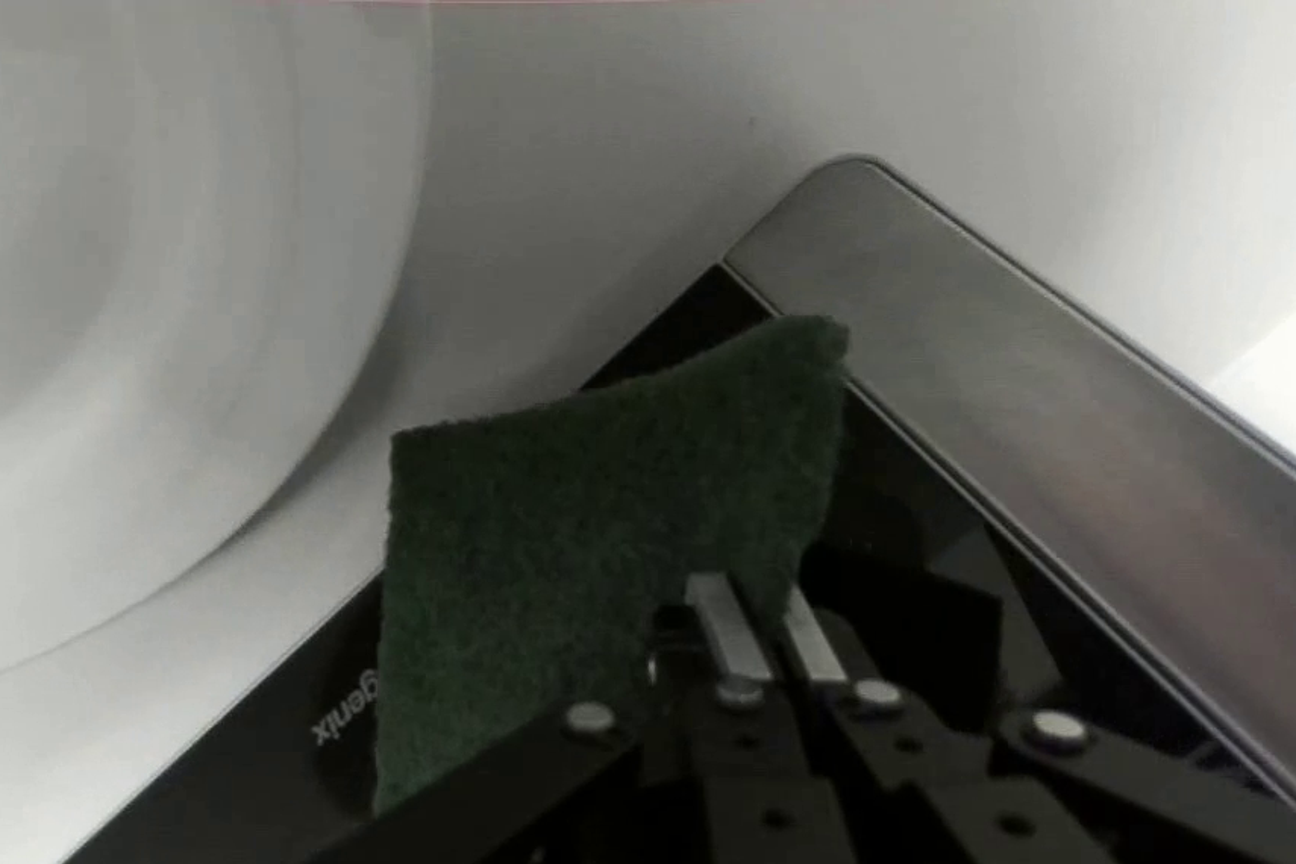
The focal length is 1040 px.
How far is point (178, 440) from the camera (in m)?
0.220
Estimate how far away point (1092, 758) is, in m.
0.113
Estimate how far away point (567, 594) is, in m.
0.182
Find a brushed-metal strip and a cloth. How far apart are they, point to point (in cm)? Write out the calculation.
Brushed-metal strip: pixel (1099, 478), depth ≈ 18.5 cm
Cloth: pixel (569, 532), depth ≈ 18.3 cm
Difference in the image plane ≈ 9.5 cm
Depth difference = 18.5 − 18.3 = 0.2 cm
Total distance = √(difference in the image plane² + depth difference²) = √(9.5² + 0.2²) = 9.5 cm
